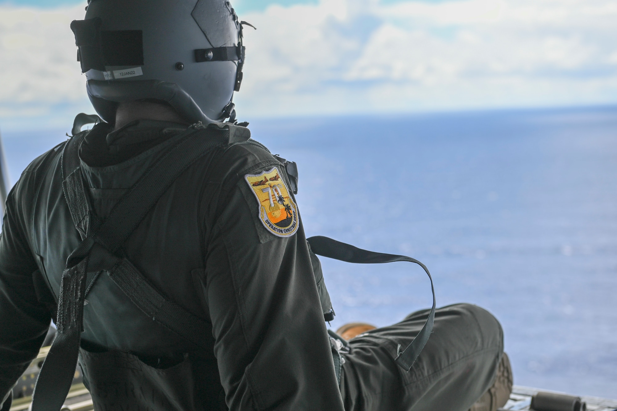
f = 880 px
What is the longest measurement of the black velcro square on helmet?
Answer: Approximately 0.10 meters
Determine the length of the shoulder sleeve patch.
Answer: Approximately 0.09 meters
